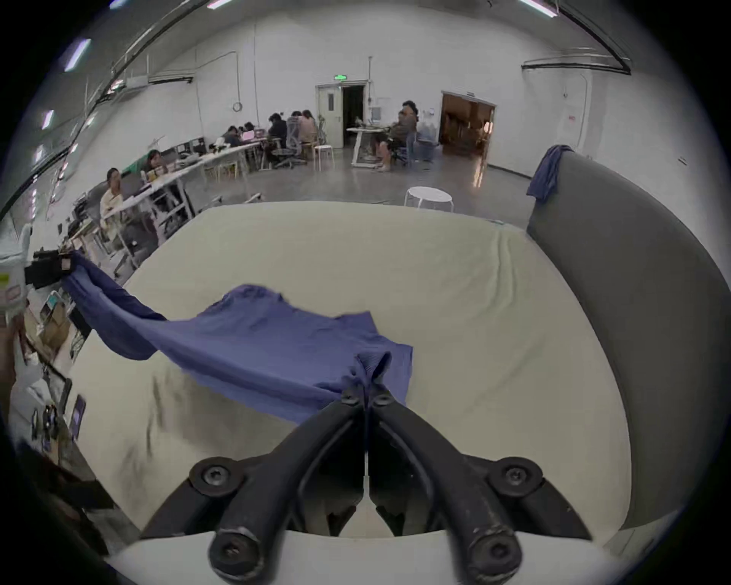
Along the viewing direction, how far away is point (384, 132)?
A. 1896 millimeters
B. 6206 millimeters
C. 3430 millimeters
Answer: C. 3430 millimeters
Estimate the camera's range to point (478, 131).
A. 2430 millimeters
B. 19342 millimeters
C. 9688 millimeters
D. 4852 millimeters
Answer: D. 4852 millimeters
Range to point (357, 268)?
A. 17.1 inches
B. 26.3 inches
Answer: B. 26.3 inches
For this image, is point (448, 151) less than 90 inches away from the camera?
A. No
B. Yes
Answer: A. No
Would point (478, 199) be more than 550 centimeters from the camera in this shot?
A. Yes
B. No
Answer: B. No
